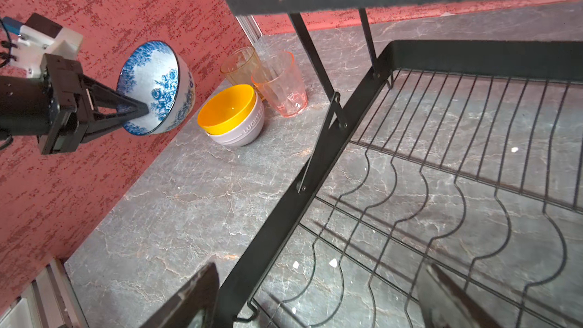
If the robot picked up the pale pink bowl seen at column 246, row 131 and set it down at the dish rack seen at column 523, row 52, would the object move farther from the camera or closer to the camera?
Closer

Horizontally in the frame, is the hand to the right or left of the blue-white bowl seen at column 150, row 84?
Right

The pale pink bowl seen at column 246, row 131 left of gripper?
Yes

Taking the dish rack seen at column 523, row 52 as reference, does the blue-white bowl seen at column 150, row 84 lie to the right or left of it in the picture?
Left

Assess: does a 580 millimeters forward motion of the gripper take the fingertips past the blue-white bowl seen at column 150, row 84?
Yes

